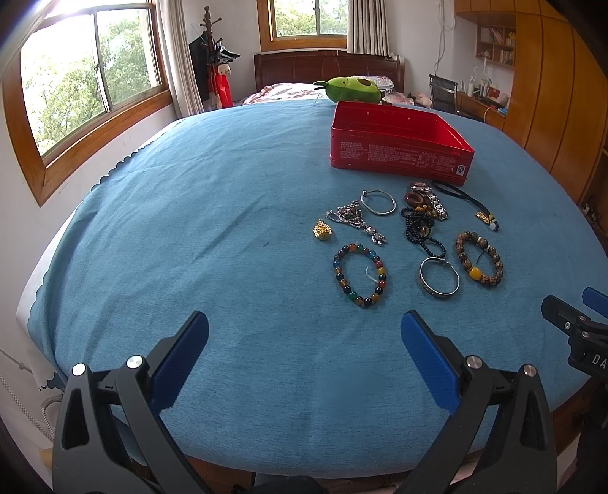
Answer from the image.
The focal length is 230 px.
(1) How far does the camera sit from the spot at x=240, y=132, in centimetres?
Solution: roughly 53.2 cm
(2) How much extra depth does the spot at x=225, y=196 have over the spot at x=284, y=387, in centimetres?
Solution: roughly 16.6 cm
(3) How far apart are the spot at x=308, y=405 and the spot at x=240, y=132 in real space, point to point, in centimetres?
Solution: roughly 59.4 cm
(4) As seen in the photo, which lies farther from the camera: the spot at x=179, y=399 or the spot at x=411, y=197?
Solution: the spot at x=411, y=197
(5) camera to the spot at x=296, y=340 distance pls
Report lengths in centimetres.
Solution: roughly 18.8 cm
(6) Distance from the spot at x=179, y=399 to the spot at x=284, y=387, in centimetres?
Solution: roughly 9.5 cm
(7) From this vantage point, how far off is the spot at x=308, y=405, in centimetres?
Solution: roughly 15.0 cm
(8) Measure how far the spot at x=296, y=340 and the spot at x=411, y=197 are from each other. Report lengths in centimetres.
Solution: roughly 25.1 cm
